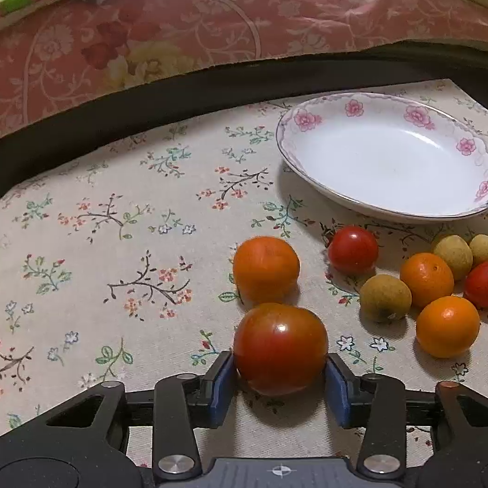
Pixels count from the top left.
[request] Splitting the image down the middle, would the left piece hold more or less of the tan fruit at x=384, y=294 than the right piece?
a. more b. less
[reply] b. less
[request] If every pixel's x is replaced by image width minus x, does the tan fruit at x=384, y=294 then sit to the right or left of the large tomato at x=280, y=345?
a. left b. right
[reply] a. left
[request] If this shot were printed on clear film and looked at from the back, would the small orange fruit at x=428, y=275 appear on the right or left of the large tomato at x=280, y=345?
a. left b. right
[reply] a. left
